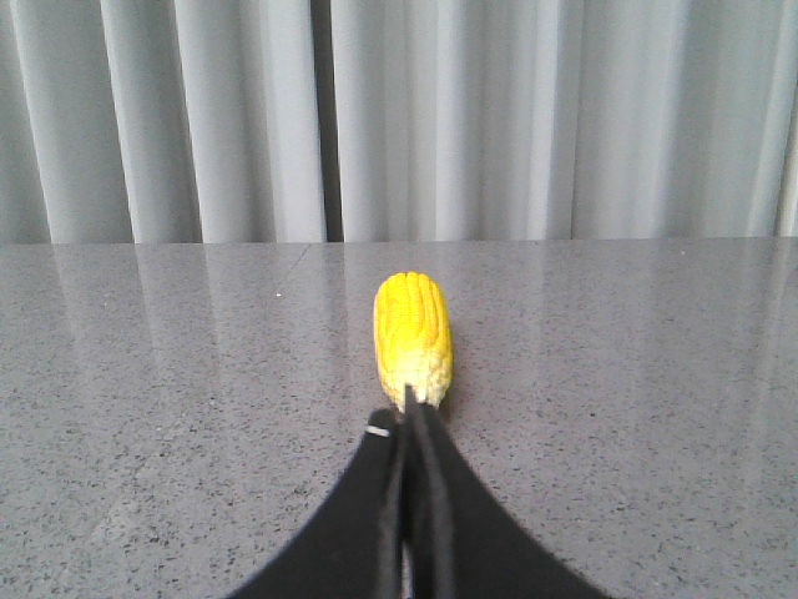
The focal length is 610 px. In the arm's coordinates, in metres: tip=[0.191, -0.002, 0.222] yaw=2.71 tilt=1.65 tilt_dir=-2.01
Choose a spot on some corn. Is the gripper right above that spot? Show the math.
Corn: at (412, 322)
Where the gripper would land: below the picture
Error right in the picture ≈ 0.001 m
Error up in the picture ≈ 0.244 m
Picture right, in the arm's axes = (cos(yaw), sin(yaw)) = (cos(2.71), sin(2.71)) = (-0.908, 0.418)
Picture up, in the arm's axes = (-sin(yaw), cos(yaw)) = (-0.418, -0.908)
Move = error right · picture right + error up · picture up = 0.001 · (-0.908, 0.418) + 0.244 · (-0.418, -0.908) = (-0.103, -0.221) m
Goal = tip + move = (0.191, -0.002) + (-0.103, -0.221) = (0.088, -0.223) m
Distance to move = √((-0.103)² + (-0.221)²) = 0.244 m
Lined up (within 0.02 m)? 0.244 ≥ 0.02, so no
